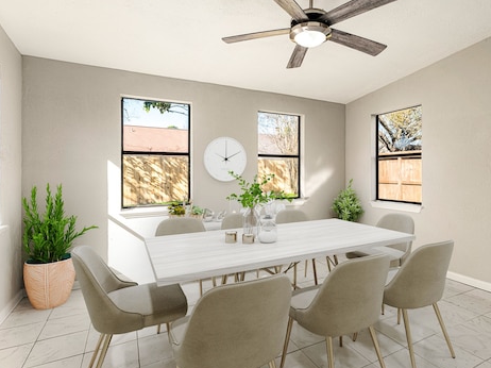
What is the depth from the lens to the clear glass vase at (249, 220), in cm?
222.1
